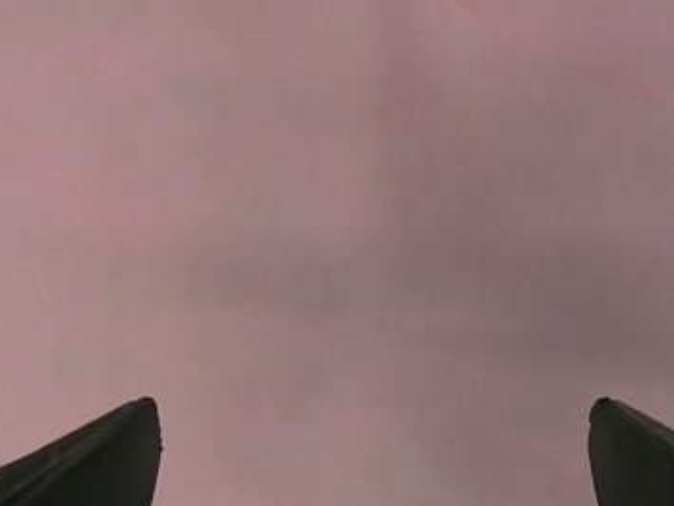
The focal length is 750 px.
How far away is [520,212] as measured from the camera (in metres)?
0.199

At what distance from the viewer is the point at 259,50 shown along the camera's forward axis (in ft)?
0.671

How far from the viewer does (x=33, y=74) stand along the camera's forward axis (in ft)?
0.726

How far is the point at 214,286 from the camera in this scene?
0.739 ft

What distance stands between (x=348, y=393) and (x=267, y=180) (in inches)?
2.67

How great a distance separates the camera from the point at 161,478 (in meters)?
0.249

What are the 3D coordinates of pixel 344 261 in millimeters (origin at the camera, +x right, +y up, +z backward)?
(2, -3, -214)

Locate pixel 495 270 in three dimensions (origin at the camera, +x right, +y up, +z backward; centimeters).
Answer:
(4.4, -0.5, -20.4)

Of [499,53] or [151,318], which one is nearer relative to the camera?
[499,53]

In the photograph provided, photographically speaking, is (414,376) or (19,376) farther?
(19,376)

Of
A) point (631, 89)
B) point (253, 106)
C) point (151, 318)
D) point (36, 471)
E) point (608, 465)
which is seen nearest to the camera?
point (36, 471)

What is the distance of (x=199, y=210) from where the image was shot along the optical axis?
0.723 feet

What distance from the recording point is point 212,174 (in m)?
0.216

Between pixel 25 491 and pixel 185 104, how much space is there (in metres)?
0.138

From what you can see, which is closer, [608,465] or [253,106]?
[608,465]

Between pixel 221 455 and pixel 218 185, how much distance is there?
8.8cm

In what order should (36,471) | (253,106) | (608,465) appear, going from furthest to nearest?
1. (253,106)
2. (608,465)
3. (36,471)

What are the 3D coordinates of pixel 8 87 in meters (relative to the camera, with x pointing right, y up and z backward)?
(-0.094, 0.047, -0.224)

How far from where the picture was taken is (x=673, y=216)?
190mm

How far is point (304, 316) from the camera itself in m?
0.221

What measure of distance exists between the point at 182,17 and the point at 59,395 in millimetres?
128

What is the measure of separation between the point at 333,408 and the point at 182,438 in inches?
2.12
